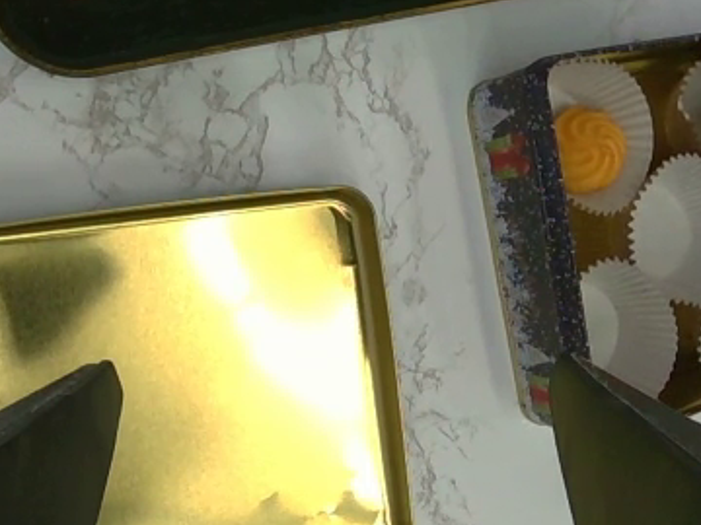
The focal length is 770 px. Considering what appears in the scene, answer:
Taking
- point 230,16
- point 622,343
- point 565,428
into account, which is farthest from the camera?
point 622,343

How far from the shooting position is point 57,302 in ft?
0.925

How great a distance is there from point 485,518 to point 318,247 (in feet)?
0.518

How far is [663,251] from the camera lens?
365mm

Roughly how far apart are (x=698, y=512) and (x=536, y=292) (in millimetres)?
256

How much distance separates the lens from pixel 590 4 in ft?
1.273

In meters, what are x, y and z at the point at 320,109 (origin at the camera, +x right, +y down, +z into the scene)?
(-0.013, -0.066, 0.329)

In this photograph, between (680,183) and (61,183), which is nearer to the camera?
(61,183)

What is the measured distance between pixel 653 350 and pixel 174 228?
0.753 ft

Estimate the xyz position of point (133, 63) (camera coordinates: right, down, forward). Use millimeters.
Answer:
(-78, -72, 275)

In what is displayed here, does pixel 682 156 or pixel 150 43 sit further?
pixel 682 156

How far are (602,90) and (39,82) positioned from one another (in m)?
0.241

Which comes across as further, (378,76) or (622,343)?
(622,343)

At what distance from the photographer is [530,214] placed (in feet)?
1.084

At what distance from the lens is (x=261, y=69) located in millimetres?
318

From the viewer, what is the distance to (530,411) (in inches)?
14.45

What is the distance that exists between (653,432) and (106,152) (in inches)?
9.58

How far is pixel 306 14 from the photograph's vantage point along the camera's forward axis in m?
0.320

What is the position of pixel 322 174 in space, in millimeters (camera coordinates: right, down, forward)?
(-12, -38, 330)

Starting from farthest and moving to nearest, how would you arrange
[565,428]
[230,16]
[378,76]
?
[378,76]
[230,16]
[565,428]

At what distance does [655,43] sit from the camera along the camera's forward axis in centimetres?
33.6

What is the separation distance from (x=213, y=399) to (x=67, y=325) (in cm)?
6.5

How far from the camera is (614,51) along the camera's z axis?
329mm
